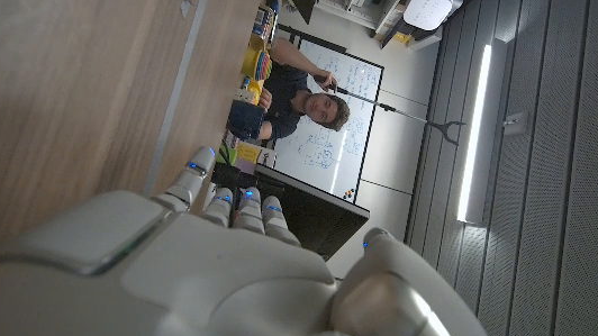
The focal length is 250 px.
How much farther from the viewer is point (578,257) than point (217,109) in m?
0.67 m
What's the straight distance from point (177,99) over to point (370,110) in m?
2.07 m
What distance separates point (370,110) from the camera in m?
2.16 m
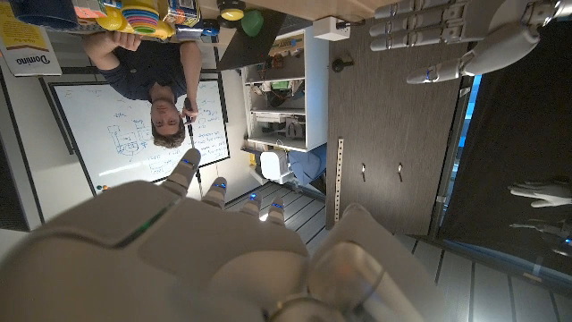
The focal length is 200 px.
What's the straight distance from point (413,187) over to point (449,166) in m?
0.24 m
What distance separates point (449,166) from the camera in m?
1.29 m
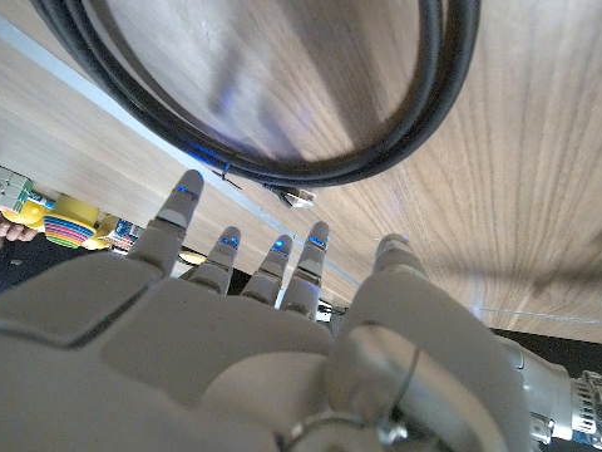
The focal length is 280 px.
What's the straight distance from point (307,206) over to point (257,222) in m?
0.12 m
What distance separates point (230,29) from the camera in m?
0.12 m
